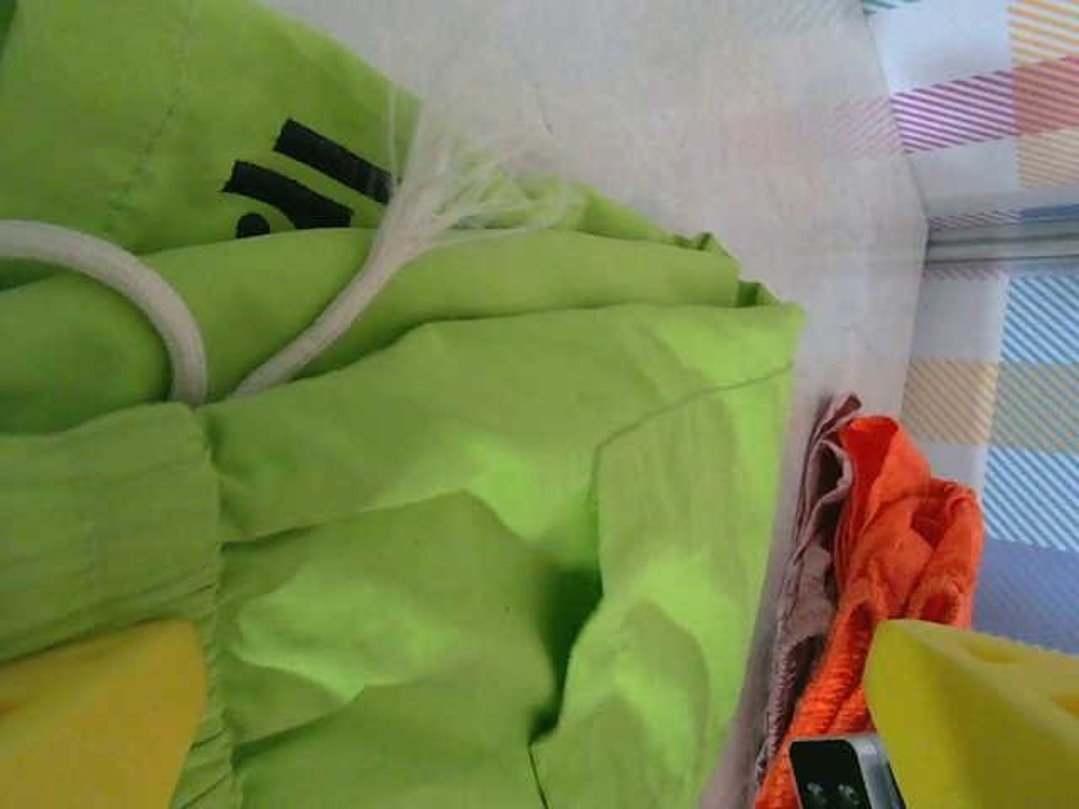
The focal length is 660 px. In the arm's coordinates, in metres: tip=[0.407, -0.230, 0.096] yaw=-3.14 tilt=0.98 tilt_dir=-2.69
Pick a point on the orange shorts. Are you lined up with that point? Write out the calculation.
Orange shorts: at (902, 540)
Going straight down, the gripper lands at: (366, 600)
Gap right in the picture ≈ 0.364 m
Gap up in the picture ≈ -0.071 m (as if seen from straight overhead; perspective puts the point's pixel above the landing spot)
Picture right, in the arm's axes = (cos(yaw), sin(yaw)) = (cos(-3.14), sin(-3.14)) = (-1.000, -0.002)
Picture up, in the arm's axes = (-sin(yaw), cos(yaw)) = (0.002, -1.000)
Move = gap right × picture right + gap up × picture up = 0.364 × (-1.000, -0.002) + (-0.071) × (0.002, -1.000) = (-0.364, 0.070) m
Target = tip + move = (0.407, -0.230) + (-0.364, 0.070) = (0.043, -0.160) m
Length of the move = √((-0.364)² + 0.070²) = 0.371 m
Lined up (within 0.02 m)? 0.371 ≥ 0.02, so no
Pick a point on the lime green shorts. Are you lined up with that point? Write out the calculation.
Lime green shorts: at (506, 506)
Going straight down, the gripper lands at: (366, 600)
Gap right in the picture ≈ 0.032 m
Gap up in the picture ≈ 0.011 m
Picture right, in the arm's axes = (cos(yaw), sin(yaw)) = (cos(-3.14), sin(-3.14)) = (-1.000, -0.002)
Picture up, in the arm's axes = (-sin(yaw), cos(yaw)) = (0.002, -1.000)
Move = gap right × picture right + gap up × picture up = 0.032 × (-1.000, -0.002) + 0.011 × (0.002, -1.000) = (-0.032, -0.011) m
Target = tip + move = (0.407, -0.230) + (-0.032, -0.011) = (0.375, -0.241) m
Length of the move = √((-0.032)² + (-0.011)²) = 0.034 m
Lined up (within 0.02 m)? 0.034 ≥ 0.02, so no
